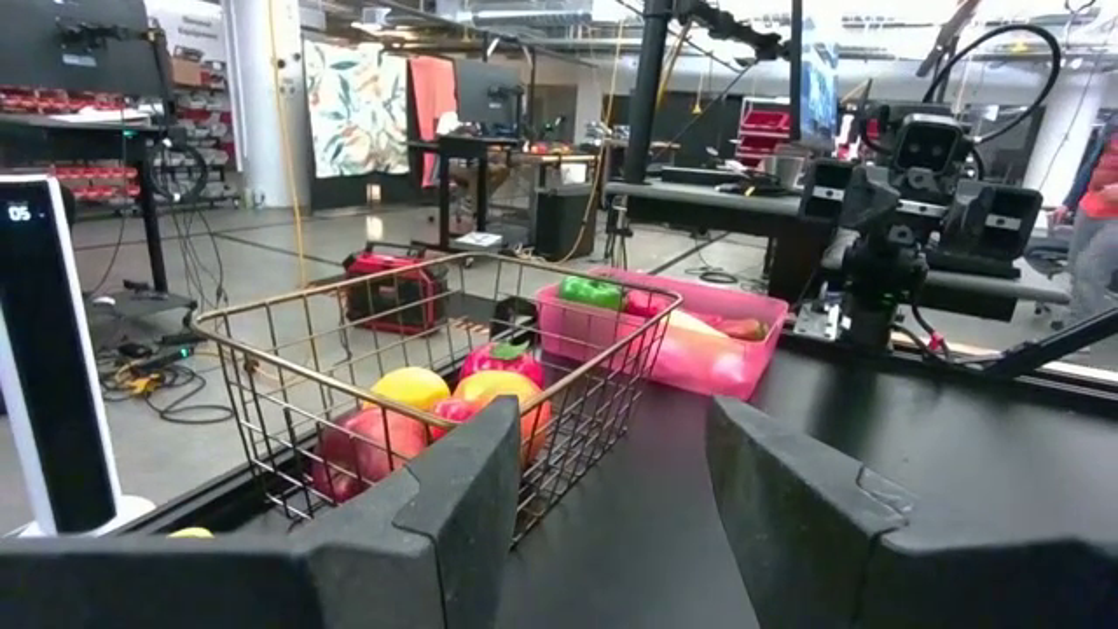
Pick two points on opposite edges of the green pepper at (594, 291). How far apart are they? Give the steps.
Real size ≈ 7.2 cm
Edges: (561, 285), (623, 298)
Apparent size = √((623 - 561)² + (298 - 285)²) = 63 px
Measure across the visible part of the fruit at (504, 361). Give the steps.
Real size ≈ 6.5 cm
Edges: (466, 357), (543, 366)
Apparent size = √((543 - 466)² + (366 - 357)²) = 78 px
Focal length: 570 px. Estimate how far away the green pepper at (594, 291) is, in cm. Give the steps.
Distance = focal length × real size / apparent size = 570 × 7.2 / 63 = 65.1 cm
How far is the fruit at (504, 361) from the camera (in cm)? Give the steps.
Distance = focal length × real size / apparent size = 570 × 6.5 / 78 = 47.5 cm
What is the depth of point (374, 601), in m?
0.045
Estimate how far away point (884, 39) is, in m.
4.573
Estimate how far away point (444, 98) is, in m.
5.732
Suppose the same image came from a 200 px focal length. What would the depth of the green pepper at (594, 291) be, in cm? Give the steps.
Distance = focal length × real size / apparent size = 200 × 7.2 / 63 = 22.9 cm
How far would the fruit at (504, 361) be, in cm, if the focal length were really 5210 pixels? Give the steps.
Distance = focal length × real size / apparent size = 5210 × 6.5 / 78 = 434.2 cm
